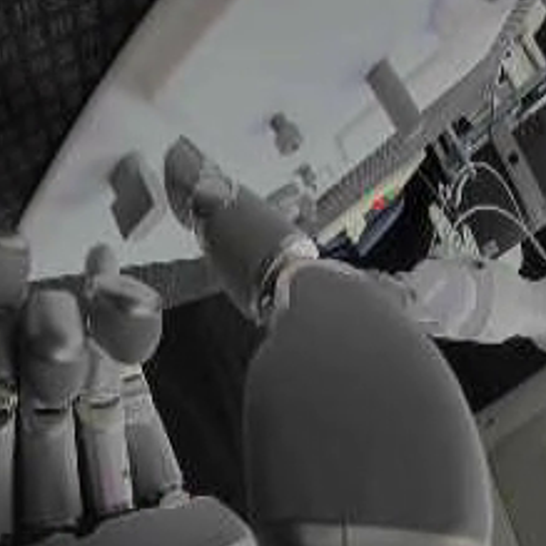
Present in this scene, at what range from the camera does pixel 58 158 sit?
102 millimetres

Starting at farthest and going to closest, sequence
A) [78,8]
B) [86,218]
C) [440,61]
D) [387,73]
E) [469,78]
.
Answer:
[469,78] > [440,61] > [387,73] > [86,218] > [78,8]

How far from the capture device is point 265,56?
0.111 meters

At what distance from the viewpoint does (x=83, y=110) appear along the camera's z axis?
9.7cm

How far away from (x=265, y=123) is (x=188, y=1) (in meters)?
0.072

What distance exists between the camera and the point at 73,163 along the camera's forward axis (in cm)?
10.6

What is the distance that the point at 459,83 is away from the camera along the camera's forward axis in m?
0.419

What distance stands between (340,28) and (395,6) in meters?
0.039

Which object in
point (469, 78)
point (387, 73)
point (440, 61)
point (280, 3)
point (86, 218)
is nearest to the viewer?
point (280, 3)

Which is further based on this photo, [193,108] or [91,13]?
[193,108]

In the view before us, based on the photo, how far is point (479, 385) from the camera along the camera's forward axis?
2.519 meters

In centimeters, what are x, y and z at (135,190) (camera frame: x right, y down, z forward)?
(-5.1, -2.6, 12.0)

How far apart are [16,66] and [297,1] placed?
3.41 inches

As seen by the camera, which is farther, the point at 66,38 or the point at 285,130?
the point at 285,130

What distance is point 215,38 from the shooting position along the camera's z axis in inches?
3.51

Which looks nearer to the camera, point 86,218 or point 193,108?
point 193,108

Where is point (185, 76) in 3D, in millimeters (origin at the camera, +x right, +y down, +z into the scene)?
(-24, -48, 94)

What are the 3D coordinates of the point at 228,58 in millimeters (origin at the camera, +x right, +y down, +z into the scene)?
(-12, -55, 100)

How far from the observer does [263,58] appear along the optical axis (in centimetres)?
11.1

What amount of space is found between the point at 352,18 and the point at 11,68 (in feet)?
0.408

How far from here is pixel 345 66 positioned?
15.4 cm

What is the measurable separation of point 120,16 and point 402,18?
5.40 inches

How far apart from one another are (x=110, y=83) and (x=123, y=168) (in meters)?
0.035
